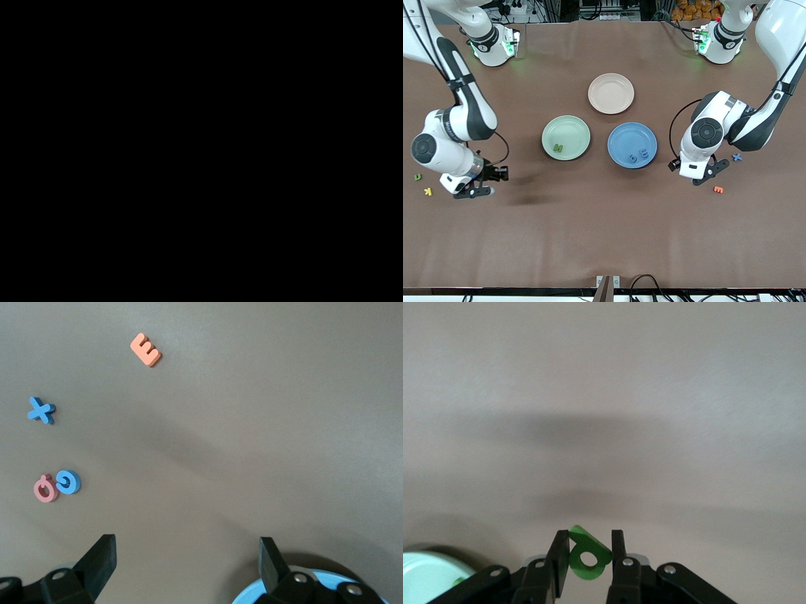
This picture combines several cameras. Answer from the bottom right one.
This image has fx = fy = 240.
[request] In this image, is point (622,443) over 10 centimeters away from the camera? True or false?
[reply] True.
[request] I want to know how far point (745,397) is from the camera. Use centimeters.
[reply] It's 22.6 centimeters away.
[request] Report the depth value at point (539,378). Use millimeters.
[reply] I'd say 254 millimeters.
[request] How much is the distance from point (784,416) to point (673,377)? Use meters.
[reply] 0.108 meters or so.
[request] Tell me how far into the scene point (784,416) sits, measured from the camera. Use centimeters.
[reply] I'd estimate 22.3 centimeters.
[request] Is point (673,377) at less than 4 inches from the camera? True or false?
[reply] False.
